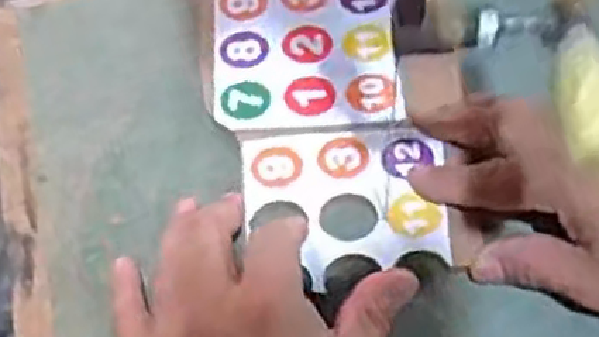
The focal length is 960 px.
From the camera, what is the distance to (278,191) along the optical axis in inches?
18.74

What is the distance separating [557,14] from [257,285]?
17.3 cm

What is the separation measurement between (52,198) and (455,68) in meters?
0.22

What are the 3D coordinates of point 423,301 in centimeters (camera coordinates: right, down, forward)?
(6.0, 6.4, 46.4)

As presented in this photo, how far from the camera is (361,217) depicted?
0.47 meters

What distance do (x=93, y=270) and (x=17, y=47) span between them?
0.14 m

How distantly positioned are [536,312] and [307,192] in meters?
0.12

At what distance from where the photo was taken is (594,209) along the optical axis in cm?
40.7

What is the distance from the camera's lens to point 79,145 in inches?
19.85

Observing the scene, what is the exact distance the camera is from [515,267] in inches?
17.36

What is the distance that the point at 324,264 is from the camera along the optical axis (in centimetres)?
46.1

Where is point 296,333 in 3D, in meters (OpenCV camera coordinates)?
(-0.001, 0.068, 0.397)

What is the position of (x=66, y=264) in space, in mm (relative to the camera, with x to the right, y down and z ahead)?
(-115, 47, 481)

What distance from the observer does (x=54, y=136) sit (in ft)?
1.67

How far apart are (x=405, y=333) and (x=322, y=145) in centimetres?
10.2

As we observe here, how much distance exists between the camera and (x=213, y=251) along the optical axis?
1.390ft

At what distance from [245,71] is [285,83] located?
23mm

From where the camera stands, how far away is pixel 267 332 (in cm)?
38.9
